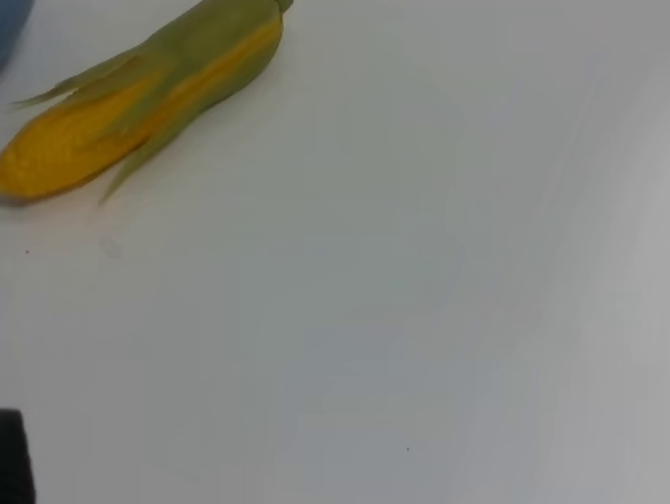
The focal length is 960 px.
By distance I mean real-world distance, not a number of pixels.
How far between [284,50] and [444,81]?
99mm

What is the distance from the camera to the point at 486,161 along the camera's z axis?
1.747ft

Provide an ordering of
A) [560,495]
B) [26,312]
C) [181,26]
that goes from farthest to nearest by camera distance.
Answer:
[181,26], [26,312], [560,495]

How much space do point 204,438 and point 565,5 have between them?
1.229ft

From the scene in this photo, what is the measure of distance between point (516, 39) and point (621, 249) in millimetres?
173

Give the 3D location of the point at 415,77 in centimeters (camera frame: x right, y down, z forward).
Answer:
(4.8, -10.4, 57.5)

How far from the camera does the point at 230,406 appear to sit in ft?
1.427

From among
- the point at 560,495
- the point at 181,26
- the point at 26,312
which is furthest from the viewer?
the point at 181,26

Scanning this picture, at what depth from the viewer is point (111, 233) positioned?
0.496m

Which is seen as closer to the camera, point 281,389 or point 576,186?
point 281,389

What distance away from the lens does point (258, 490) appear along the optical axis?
1.347 ft

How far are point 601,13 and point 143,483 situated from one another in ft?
1.353

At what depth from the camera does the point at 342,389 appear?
441 millimetres

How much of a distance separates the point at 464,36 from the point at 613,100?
102 millimetres

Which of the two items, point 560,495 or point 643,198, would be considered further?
point 643,198

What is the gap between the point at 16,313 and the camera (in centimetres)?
46.5

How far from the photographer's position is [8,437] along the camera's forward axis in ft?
0.372

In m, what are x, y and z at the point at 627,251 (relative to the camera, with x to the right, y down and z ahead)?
(0.152, 0.000, 0.494)

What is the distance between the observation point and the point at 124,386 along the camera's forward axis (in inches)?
17.35

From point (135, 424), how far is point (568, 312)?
210 millimetres

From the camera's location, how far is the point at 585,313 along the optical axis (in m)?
0.469

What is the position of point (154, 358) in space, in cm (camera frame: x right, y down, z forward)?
(-8.2, 4.9, 45.0)

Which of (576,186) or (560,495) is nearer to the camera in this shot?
(560,495)
